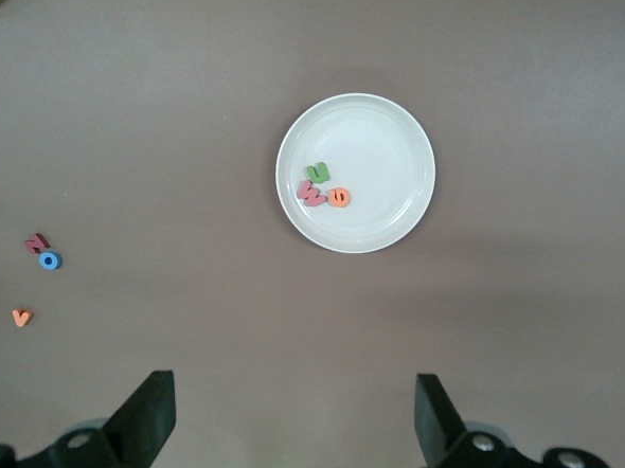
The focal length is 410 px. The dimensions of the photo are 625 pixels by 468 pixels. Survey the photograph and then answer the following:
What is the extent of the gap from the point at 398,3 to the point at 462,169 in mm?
217

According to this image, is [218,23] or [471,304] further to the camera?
[471,304]

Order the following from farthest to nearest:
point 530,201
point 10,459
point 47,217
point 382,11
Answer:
1. point 47,217
2. point 530,201
3. point 382,11
4. point 10,459

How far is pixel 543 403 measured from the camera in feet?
1.966

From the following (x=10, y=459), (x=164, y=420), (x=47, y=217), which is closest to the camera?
(x=10, y=459)

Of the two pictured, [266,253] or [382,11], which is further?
[266,253]

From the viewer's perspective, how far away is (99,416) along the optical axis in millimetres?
640

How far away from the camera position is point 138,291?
586 mm

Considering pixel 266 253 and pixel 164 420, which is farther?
pixel 266 253

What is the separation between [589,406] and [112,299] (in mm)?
720

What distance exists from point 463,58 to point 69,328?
2.148ft

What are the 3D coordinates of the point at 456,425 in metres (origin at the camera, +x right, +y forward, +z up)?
(0.040, 0.113, -0.054)

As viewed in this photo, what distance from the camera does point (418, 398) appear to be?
0.139 metres

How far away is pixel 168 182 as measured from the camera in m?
0.546

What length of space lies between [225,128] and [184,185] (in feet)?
0.306

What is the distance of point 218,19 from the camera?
0.495m

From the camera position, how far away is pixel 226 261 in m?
0.569

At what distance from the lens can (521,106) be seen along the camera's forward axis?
502 millimetres

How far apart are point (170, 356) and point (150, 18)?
0.456 meters

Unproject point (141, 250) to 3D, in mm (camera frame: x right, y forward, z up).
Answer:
(-236, 571, -23)

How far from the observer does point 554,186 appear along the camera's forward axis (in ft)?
1.717

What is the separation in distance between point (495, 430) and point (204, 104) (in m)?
0.630

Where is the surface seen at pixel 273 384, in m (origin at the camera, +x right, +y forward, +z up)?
(-0.058, 0.613, -0.225)
